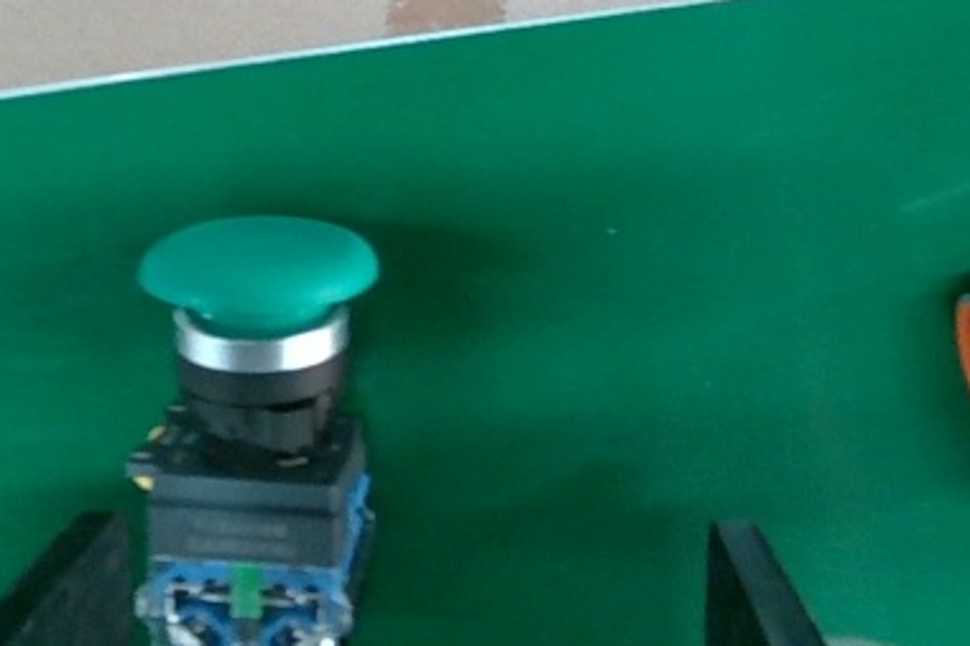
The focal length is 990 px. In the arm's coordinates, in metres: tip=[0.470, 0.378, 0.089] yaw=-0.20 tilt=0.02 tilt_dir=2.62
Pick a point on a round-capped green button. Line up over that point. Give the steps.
Round-capped green button: at (253, 450)
Going straight down, the gripper lands at: (436, 484)
Offset right in the picture ≈ -0.029 m
Offset up in the picture ≈ 0.016 m
Picture right, in the arm's axes = (cos(yaw), sin(yaw)) = (cos(-0.20), sin(-0.20)) = (0.980, -0.199)
Picture up, in the arm's axes = (-sin(yaw), cos(yaw)) = (0.199, 0.980)
Move = offset right × picture right + offset up × picture up = -0.029 × (0.980, -0.199) + 0.016 × (0.199, 0.980) = (-0.025, 0.021) m
Target = tip + move = (0.470, 0.378) + (-0.025, 0.021) = (0.445, 0.399) m
Length of the move = √((-0.025)² + 0.021²) = 0.033 m
Lined up already (within 0.02 m)? 0.033 ≥ 0.02, so no
